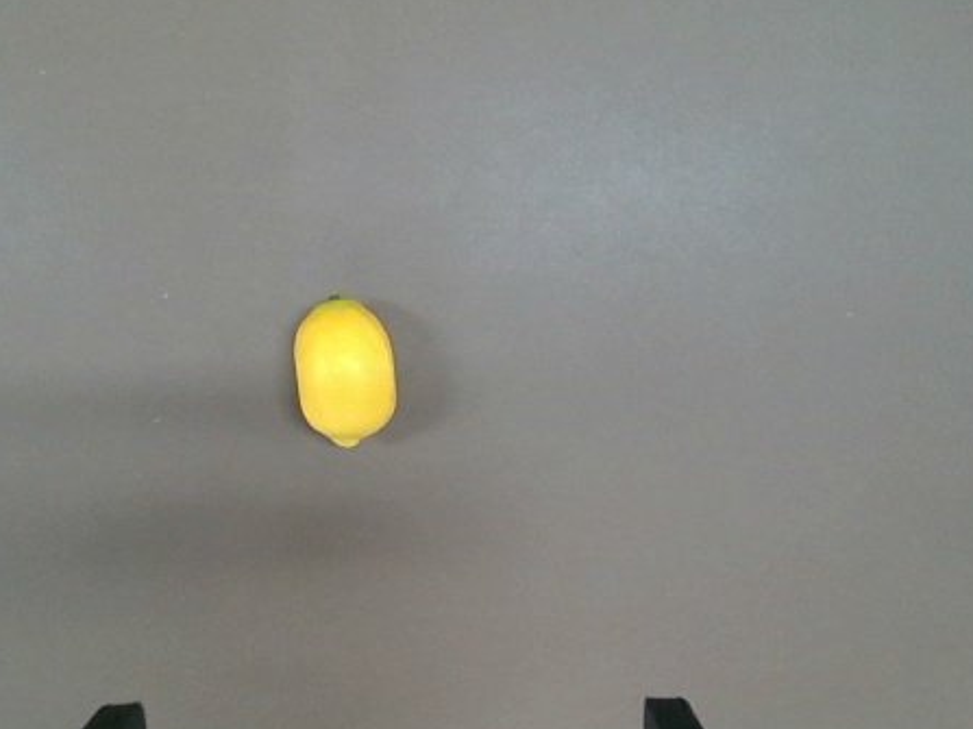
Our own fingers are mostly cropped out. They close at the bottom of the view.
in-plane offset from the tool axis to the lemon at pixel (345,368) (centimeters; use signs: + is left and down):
(5, -4)
